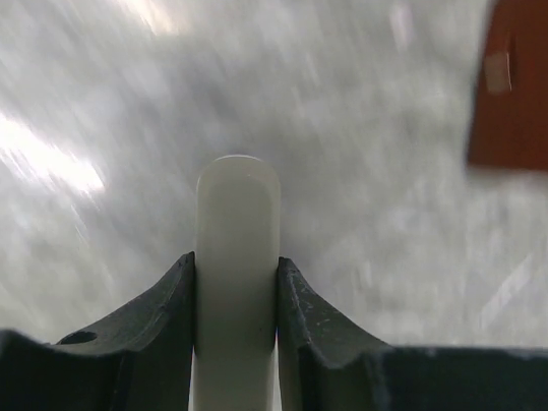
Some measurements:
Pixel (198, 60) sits 17.9 centimetres from the camera.
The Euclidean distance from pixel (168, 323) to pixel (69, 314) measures 15.1 centimetres.
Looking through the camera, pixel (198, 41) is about 17.7 centimetres away.
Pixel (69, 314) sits 20.3 centimetres from the camera.
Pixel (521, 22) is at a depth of 18.8 centimetres.
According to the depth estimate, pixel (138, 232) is 19.8 centimetres from the camera.
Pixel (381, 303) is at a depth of 25.3 centimetres.
